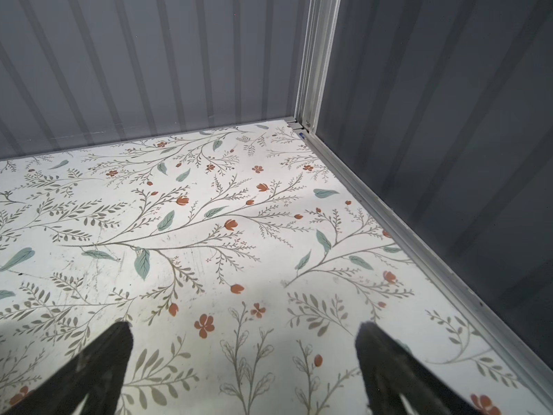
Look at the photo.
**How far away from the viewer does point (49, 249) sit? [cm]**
Point (49, 249) sits about 21.8 cm away.

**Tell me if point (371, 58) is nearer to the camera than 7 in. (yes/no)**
No

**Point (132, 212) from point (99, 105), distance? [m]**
Roughly 0.231 m in a straight line.

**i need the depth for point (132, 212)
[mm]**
Its depth is about 264 mm.

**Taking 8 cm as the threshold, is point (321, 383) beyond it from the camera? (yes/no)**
Yes

